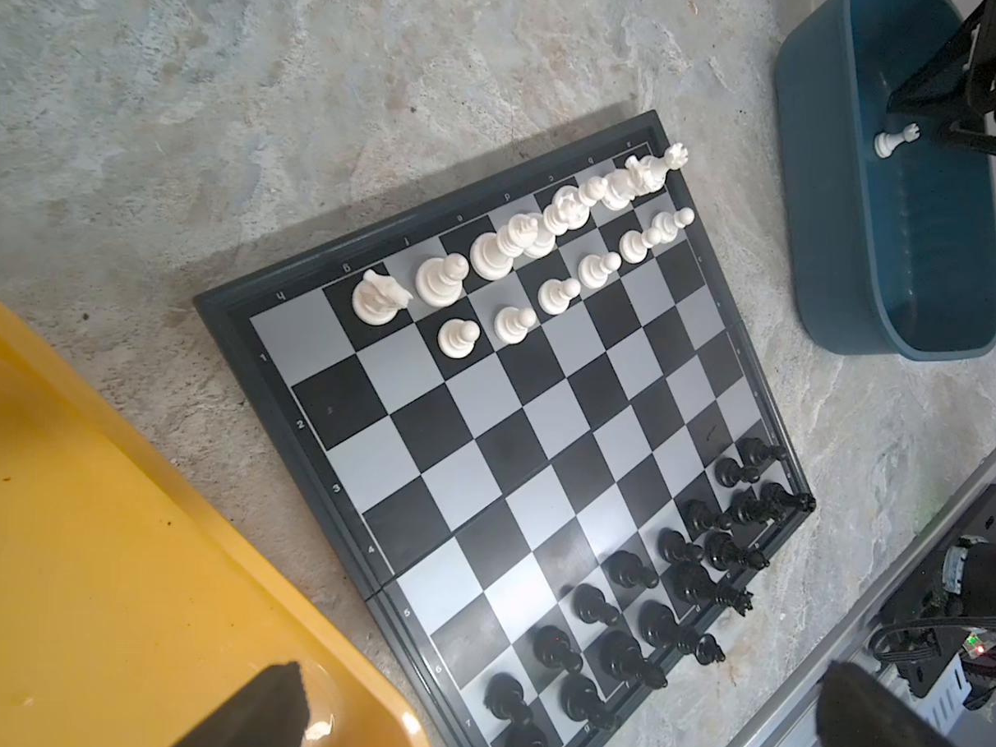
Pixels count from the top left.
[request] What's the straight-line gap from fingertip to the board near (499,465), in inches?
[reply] 6.3 inches.
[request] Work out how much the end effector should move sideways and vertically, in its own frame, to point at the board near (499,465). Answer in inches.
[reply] 1.0 inches left, then 2.3 inches down.
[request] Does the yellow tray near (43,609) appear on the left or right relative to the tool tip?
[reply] Left.
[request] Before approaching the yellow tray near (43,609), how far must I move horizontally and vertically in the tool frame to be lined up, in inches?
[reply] 6.9 inches left, then 2.4 inches down.
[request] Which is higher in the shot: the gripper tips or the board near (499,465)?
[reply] The board near (499,465).
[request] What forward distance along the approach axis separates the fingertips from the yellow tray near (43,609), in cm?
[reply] 7.5 centimetres.
